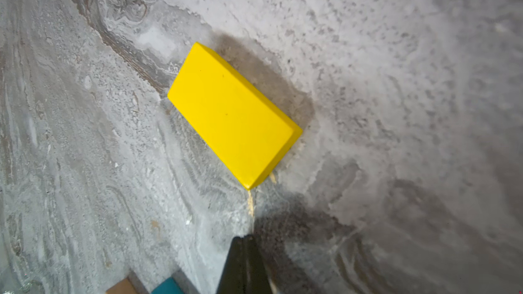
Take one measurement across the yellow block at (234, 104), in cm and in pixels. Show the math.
Real span ≈ 3.0 cm
Edges: (204, 139), (252, 85)
Span in pixels = √((252 - 204)² + (139 - 85)²) = 72 px
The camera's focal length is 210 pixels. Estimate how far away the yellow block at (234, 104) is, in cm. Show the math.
Distance = focal length × real span / span in pixels = 210 × 3.0 / 72 = 8.8 cm
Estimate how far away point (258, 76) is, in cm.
9.8
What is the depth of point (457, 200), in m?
0.066
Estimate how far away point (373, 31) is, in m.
0.076
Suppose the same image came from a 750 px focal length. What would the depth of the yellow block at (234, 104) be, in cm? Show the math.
Distance = focal length × real span / span in pixels = 750 × 3.0 / 72 = 31.2 cm
